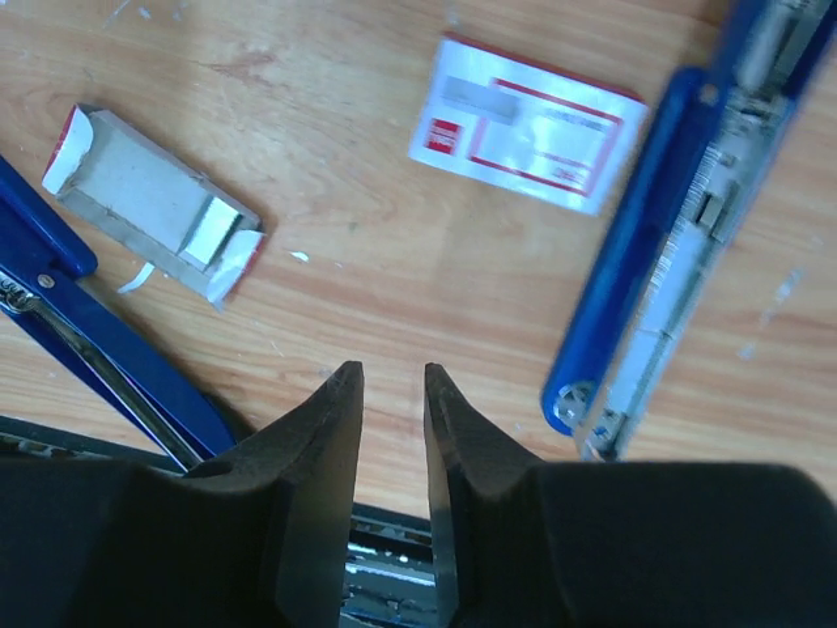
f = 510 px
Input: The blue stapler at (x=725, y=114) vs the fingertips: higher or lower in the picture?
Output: higher
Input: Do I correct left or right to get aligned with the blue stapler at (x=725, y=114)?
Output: right
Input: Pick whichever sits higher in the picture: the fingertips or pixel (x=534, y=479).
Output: the fingertips
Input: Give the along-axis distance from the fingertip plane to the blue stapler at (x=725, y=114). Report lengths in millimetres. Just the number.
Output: 54
